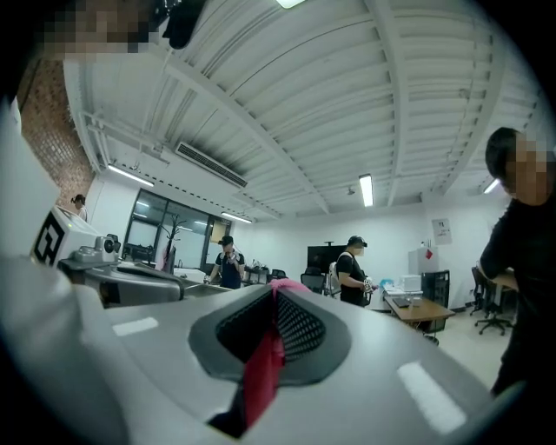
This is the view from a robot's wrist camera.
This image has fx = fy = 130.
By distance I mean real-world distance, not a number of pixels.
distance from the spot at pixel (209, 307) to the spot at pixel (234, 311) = 0.6 inches
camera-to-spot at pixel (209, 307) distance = 2.4 inches
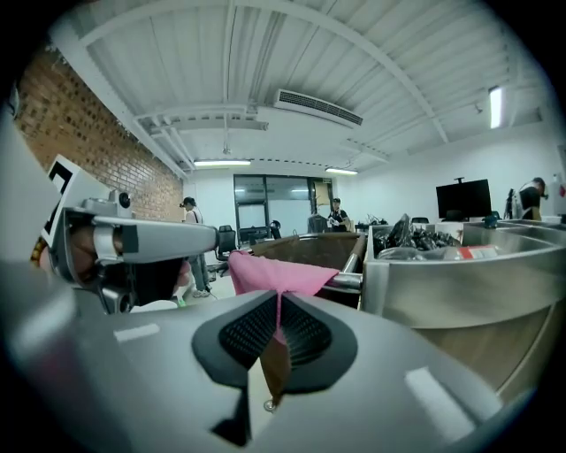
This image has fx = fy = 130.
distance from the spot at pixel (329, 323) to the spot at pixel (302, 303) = 1.1 inches
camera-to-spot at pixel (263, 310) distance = 3.4 inches
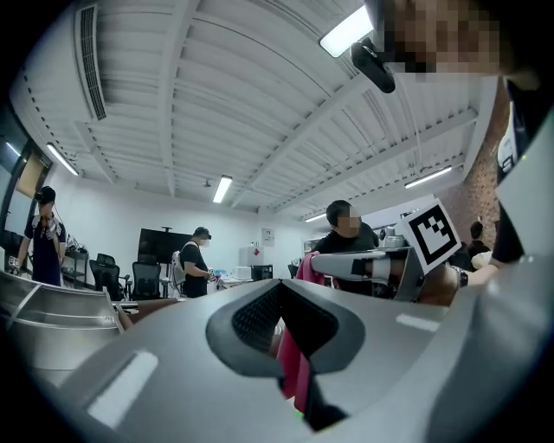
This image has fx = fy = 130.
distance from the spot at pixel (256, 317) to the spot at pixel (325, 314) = 1.7 inches
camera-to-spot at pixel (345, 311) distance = 2.1 inches
